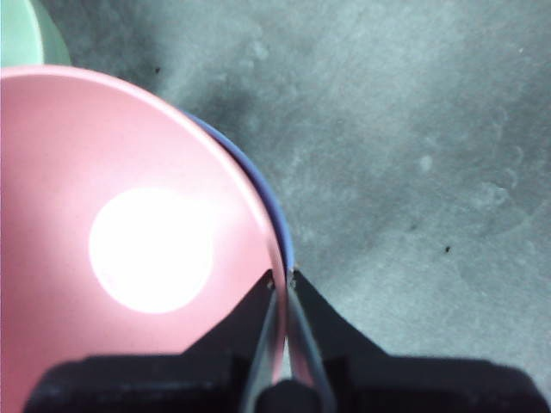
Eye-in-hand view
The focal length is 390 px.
[request] How much distance separates the camera from the surface at (416, 61) in centimeters? Answer in JSON.
[reply] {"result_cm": 24.1}
[request] Is the separation between the surface at (357, 173) and the camera under 16 cm? Answer in JSON.
[reply] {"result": false}
[request] Find the depth of the surface at (28, 196). Give it in centimeters. Answer in JSON.
[reply] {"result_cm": 16.3}
[request] Which is nearer in depth, the surface at (522, 335) or the surface at (96, 220)? Answer in JSON.
[reply] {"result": "surface at (96, 220)"}
